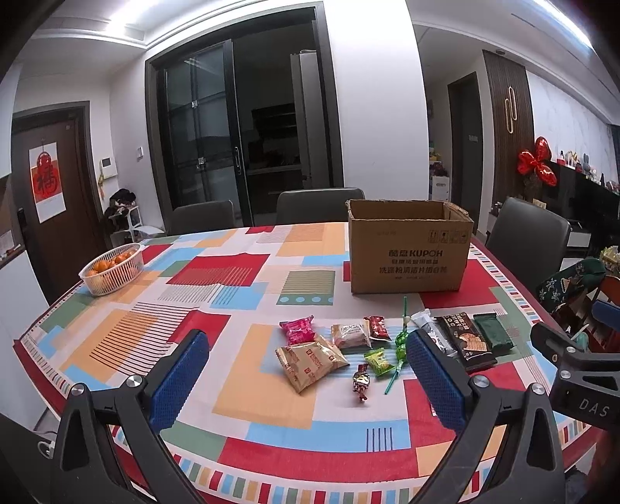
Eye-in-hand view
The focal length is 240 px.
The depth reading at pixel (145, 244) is 0.925 meters.
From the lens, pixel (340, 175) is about 1.478 meters away.
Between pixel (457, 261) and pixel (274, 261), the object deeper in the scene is pixel (274, 261).
